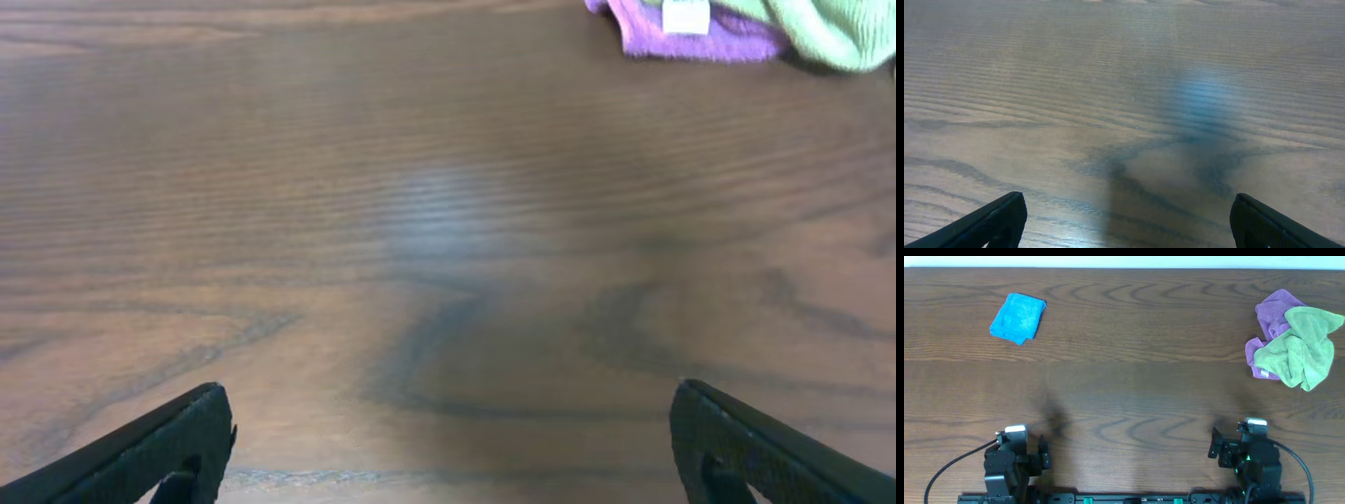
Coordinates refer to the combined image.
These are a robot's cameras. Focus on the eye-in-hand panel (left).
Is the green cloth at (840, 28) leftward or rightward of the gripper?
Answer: Going by the photo, right.
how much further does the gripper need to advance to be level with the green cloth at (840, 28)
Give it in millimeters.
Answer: Close to 167 mm.
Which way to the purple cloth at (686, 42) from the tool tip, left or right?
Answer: The answer is right.
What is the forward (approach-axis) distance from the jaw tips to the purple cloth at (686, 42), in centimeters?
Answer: The purple cloth at (686, 42) is 19.5 cm ahead.
